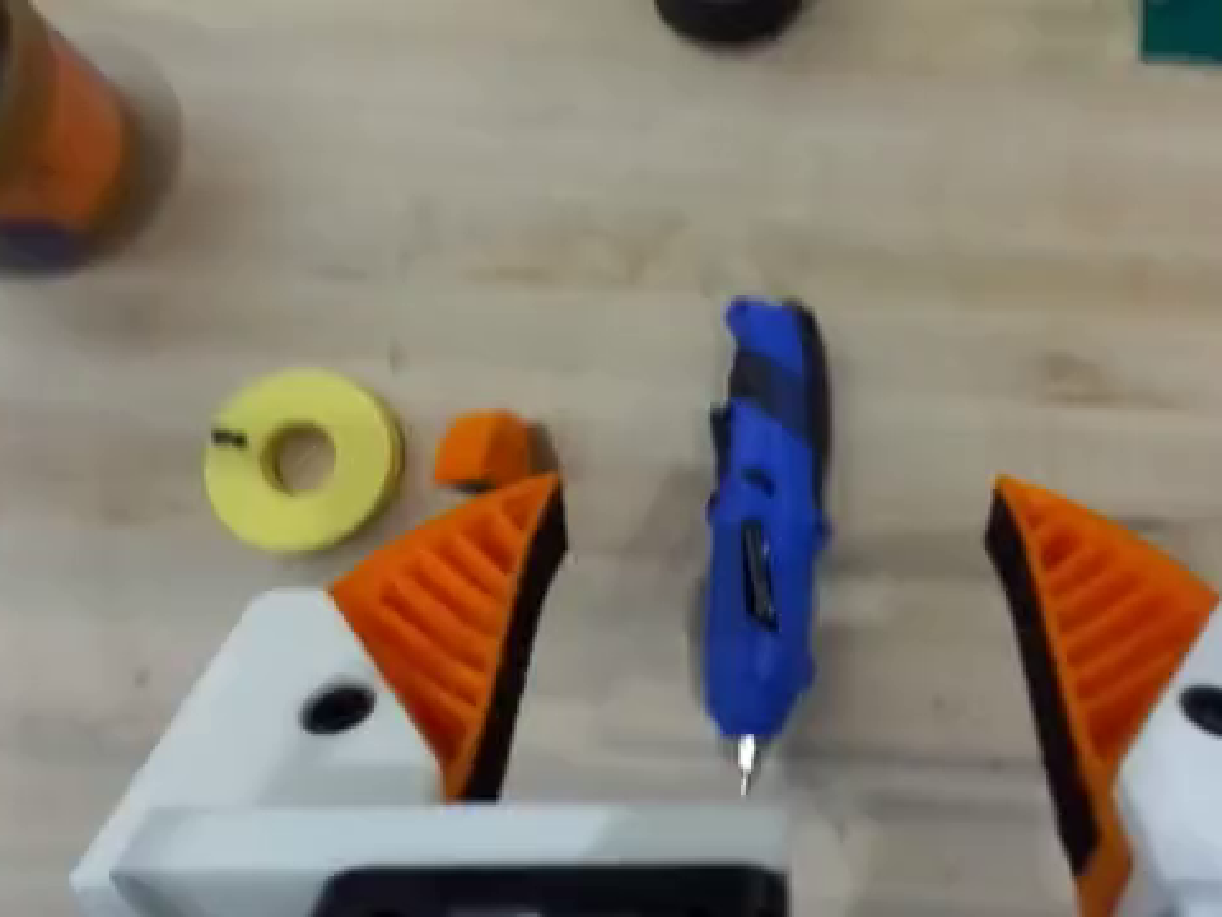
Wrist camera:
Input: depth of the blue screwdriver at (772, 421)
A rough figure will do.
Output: That's 17 inches.
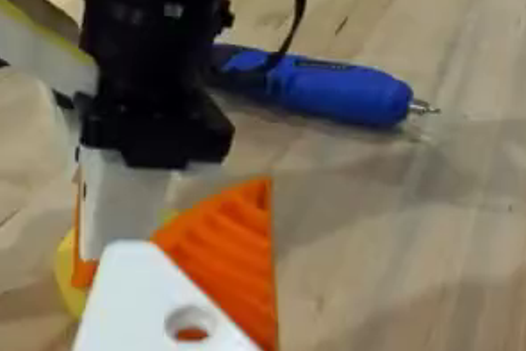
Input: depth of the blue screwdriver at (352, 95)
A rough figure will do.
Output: That's 20 inches.
